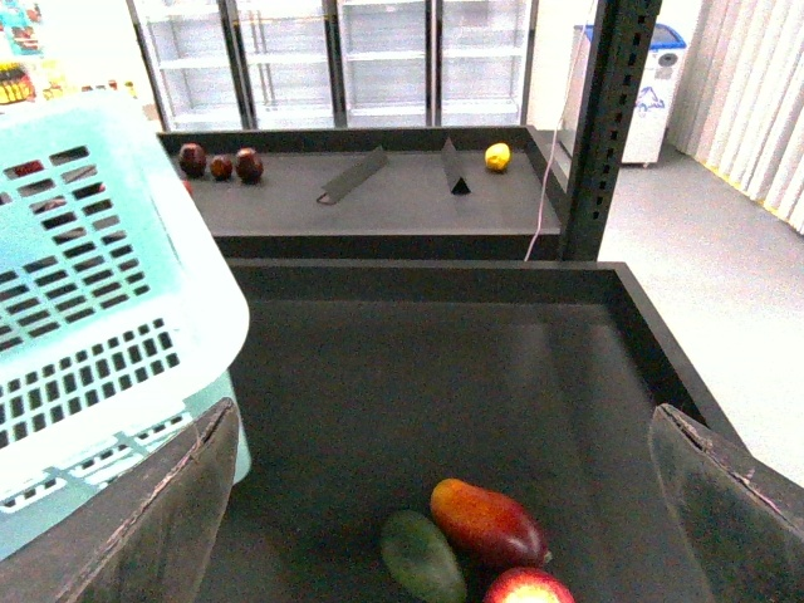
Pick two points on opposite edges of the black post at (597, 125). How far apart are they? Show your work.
True size ~ 7.3 cm
Endpoints: (579, 121), (627, 133)
Size in the image = sqrt((627 - 579)**2 + (133 - 121)**2) = 49 px
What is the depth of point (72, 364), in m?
0.436
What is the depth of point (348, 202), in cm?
117.8
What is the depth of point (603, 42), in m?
0.672
